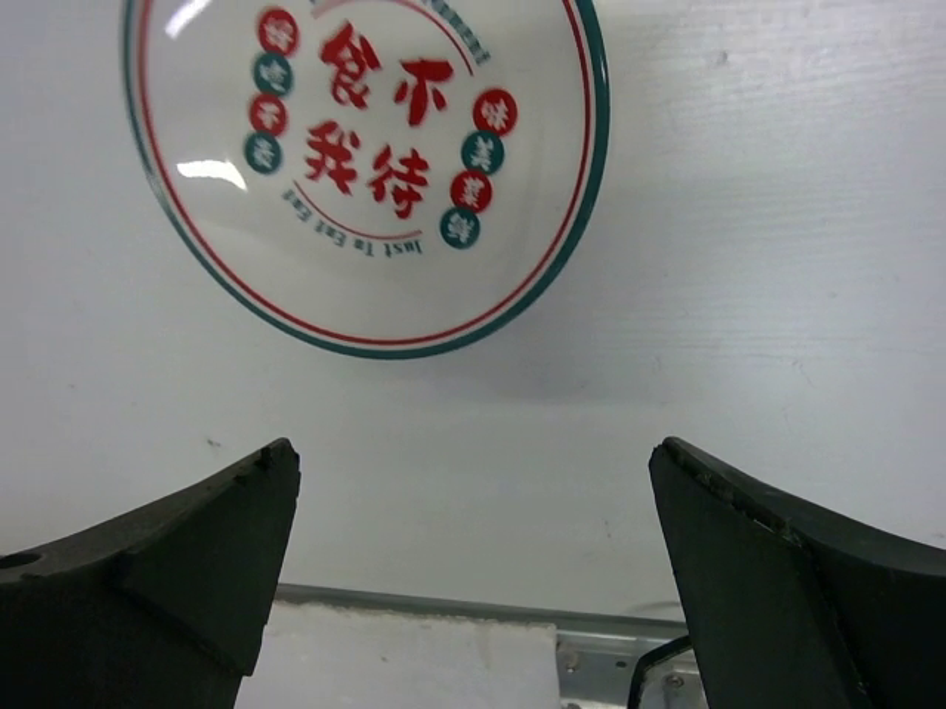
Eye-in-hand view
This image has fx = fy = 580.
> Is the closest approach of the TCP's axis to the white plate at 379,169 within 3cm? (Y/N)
N
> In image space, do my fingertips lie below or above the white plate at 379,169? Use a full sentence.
In the picture, the fingertips are below the white plate at 379,169.
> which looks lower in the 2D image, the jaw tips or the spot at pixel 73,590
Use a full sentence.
In the 2D image, the spot at pixel 73,590 appears lower than the jaw tips.
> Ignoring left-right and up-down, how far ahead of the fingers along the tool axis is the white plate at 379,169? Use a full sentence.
Along the gripper's pointing direction, the white plate at 379,169 lies ahead of the fingertips by 15.3cm.
